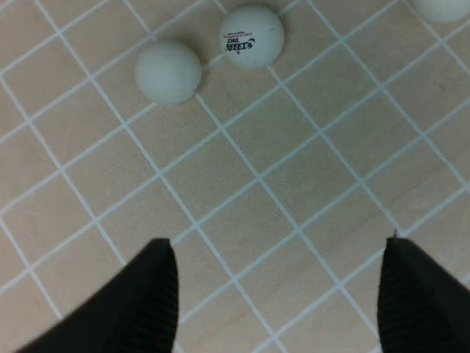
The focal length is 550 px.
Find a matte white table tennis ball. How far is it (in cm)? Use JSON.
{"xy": [167, 71], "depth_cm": 32.0}
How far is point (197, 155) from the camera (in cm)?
34.2
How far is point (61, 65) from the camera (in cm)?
36.0
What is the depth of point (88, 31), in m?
0.365
